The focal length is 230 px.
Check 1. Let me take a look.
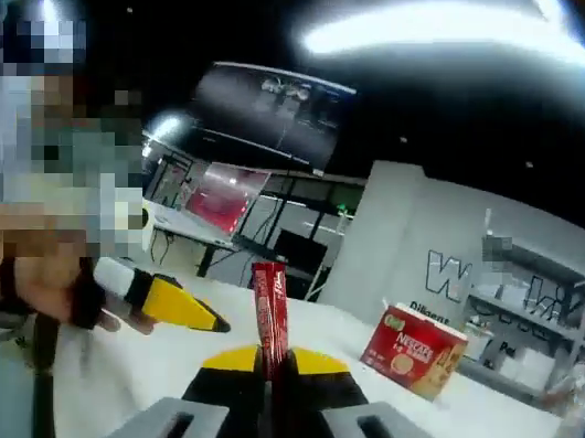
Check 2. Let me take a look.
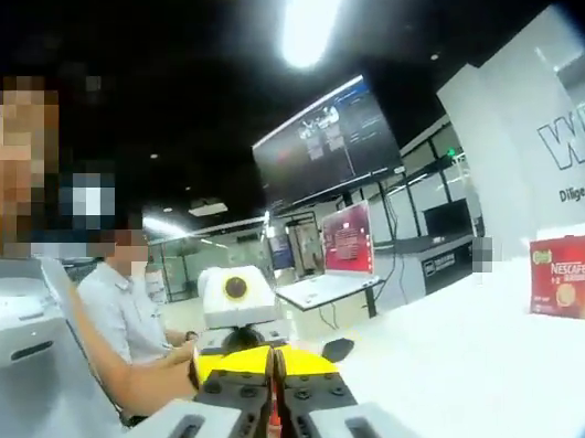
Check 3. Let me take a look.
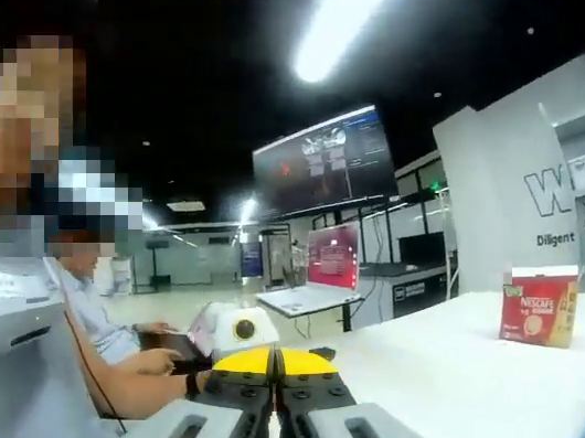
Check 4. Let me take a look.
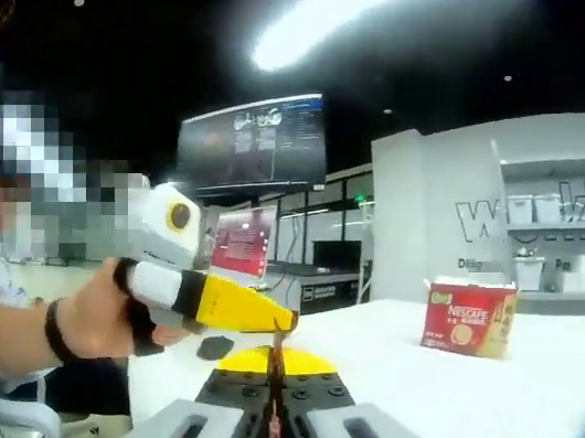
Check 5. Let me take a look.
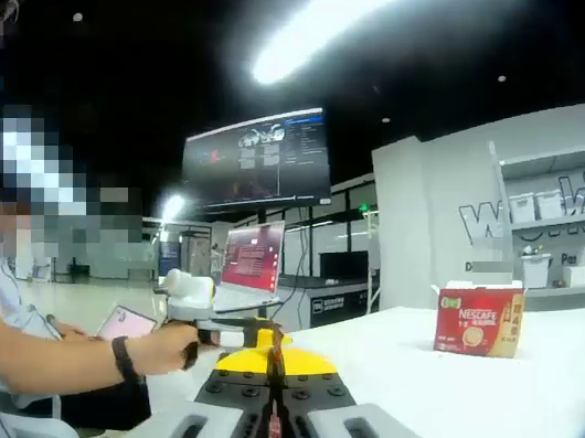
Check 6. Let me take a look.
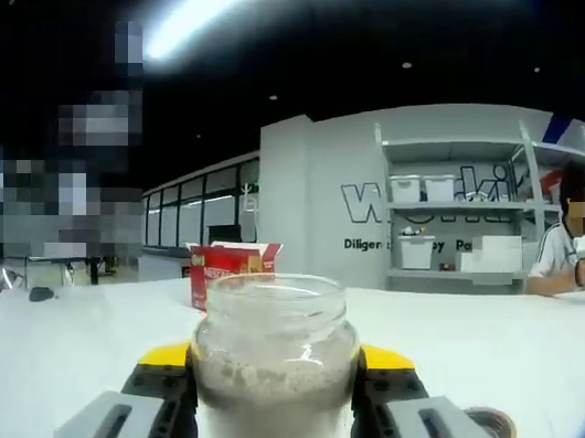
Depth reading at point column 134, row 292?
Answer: The depth is 24.8 inches.
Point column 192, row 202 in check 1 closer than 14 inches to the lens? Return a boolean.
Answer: False
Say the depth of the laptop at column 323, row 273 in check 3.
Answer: I'd estimate 34.9 inches.
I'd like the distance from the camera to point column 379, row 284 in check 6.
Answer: Roughly 94.2 inches.
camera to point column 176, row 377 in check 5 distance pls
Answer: The depth is 13.2 inches.
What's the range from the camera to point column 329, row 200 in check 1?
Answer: Maybe 166.8 inches.
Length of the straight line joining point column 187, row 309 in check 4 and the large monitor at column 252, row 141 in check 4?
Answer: Approximately 29.2 inches.
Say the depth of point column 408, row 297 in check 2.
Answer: I'd estimate 82.6 inches.
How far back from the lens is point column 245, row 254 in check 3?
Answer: Estimated at 185.6 inches.
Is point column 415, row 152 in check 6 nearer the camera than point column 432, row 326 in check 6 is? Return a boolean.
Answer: False
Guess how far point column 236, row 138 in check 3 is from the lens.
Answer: Somewhere near 116.6 inches.
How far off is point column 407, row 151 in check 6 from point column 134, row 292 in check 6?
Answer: It comes to 90.5 inches.
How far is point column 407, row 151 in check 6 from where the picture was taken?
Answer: Around 77.4 inches.
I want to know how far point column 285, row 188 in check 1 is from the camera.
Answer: Maybe 197.8 inches.
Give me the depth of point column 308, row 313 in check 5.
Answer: It's roughly 85.9 inches from the lens.
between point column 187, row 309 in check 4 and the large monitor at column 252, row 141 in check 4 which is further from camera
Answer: I think the large monitor at column 252, row 141 in check 4.
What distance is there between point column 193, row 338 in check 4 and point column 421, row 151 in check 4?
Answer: About 117.1 inches apart.
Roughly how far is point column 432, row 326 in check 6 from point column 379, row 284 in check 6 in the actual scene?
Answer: Straight line: 83.7 inches.
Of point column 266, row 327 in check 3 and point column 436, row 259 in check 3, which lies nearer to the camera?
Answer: It looks like point column 266, row 327 in check 3 is nearer.
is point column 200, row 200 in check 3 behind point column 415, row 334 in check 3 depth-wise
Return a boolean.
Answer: True
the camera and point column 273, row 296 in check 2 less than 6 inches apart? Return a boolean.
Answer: False
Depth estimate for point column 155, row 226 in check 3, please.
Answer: Close to 172.2 inches.
